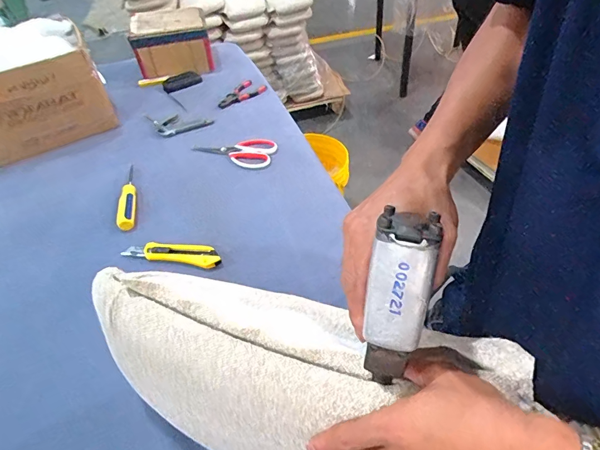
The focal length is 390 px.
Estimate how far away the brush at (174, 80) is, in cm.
112.1
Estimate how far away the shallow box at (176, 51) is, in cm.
112.4
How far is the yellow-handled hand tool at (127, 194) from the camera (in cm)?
76.7
